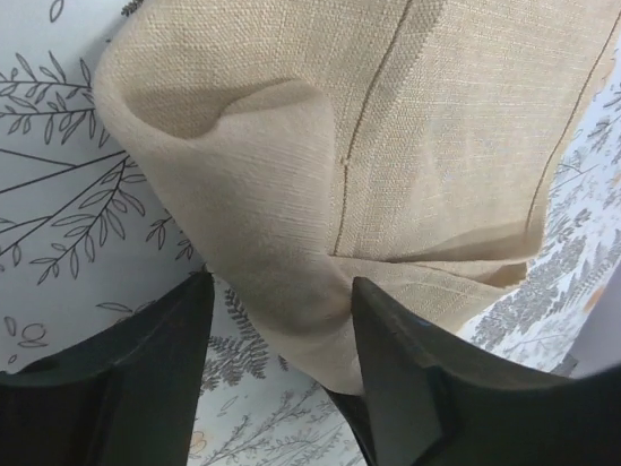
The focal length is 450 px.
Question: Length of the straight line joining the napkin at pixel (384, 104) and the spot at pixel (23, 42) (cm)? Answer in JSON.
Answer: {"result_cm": 10.5}

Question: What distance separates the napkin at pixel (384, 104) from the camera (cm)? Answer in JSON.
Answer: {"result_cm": 15.0}

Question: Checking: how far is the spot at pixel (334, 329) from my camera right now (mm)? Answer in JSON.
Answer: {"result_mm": 162}

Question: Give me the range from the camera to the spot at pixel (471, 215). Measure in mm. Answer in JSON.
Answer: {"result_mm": 234}

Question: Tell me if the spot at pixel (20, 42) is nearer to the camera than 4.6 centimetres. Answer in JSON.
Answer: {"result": false}

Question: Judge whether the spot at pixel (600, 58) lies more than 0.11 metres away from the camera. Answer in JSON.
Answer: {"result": true}

